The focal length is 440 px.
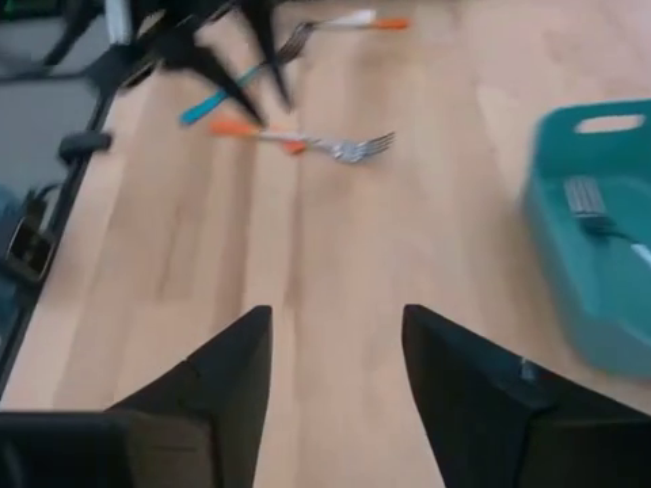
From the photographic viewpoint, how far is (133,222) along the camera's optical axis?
414 millimetres

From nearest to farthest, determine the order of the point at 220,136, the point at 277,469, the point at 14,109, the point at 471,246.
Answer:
the point at 277,469
the point at 471,246
the point at 220,136
the point at 14,109

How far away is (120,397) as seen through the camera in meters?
0.322

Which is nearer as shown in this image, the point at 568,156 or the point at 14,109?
the point at 568,156

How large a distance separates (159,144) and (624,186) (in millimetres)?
453

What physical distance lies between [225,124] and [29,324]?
276mm

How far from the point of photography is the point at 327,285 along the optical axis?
369 mm

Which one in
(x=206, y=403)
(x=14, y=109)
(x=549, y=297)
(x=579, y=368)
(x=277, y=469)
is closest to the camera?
(x=206, y=403)

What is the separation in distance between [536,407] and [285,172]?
39.5 centimetres

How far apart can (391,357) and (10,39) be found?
2530 mm

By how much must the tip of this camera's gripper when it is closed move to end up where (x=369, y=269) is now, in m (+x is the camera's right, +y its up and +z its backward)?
(0.033, -0.002, -0.266)

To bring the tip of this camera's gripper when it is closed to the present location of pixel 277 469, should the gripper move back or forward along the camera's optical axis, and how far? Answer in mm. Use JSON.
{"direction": "forward", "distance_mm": 183}

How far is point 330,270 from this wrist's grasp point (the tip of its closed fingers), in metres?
0.268

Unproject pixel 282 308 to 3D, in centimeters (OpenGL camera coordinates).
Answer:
(-3.5, -5.2, -35.8)

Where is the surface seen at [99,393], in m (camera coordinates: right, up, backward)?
(-0.172, -0.114, -0.324)

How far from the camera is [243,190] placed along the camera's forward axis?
430mm

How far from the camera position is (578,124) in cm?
36.4

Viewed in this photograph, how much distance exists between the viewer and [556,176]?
405 mm

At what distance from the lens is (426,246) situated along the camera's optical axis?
0.386 metres

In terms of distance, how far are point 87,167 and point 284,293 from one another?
10.58 inches

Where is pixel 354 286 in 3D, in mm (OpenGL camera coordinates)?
(23, -35, -367)

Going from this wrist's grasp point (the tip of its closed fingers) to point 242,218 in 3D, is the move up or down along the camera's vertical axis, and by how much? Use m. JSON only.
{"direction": "up", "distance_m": 0.043}

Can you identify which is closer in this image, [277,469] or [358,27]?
[277,469]

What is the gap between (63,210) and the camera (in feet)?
1.394

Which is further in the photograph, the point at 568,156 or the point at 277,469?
the point at 568,156

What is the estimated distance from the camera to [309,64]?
1.755 ft

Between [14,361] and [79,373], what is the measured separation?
0.197 ft
